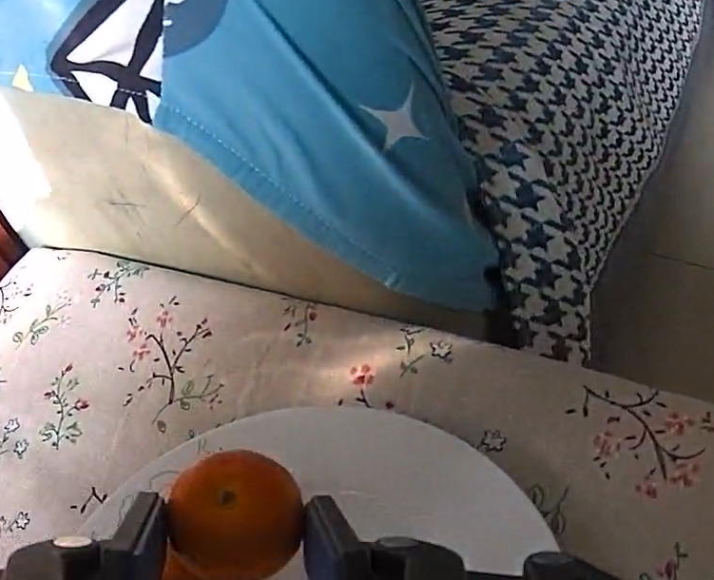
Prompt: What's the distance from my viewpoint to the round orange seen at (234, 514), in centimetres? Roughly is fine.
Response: around 13 centimetres

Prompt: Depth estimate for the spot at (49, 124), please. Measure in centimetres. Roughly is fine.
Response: around 34 centimetres

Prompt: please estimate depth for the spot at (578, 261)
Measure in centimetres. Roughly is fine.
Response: around 38 centimetres

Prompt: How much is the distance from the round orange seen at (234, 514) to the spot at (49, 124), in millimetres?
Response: around 281 millimetres

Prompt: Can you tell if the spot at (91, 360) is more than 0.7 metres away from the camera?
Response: no

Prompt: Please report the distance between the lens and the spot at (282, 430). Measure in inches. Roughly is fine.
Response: around 11 inches

